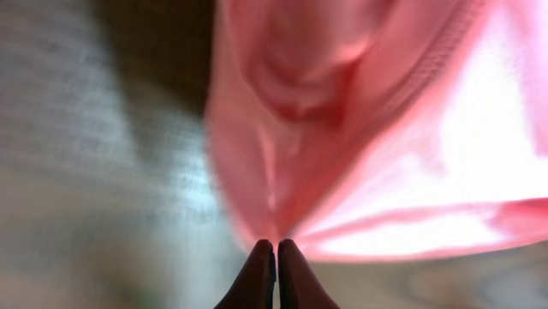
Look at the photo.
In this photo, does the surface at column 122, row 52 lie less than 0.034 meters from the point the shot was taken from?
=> nope
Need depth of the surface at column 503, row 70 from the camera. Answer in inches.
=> 4.6 inches
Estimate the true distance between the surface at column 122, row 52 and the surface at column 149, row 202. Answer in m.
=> 0.058 meters
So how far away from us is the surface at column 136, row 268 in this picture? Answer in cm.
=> 12.9 centimeters
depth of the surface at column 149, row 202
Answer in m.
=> 0.111 meters
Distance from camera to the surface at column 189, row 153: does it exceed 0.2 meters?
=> nope
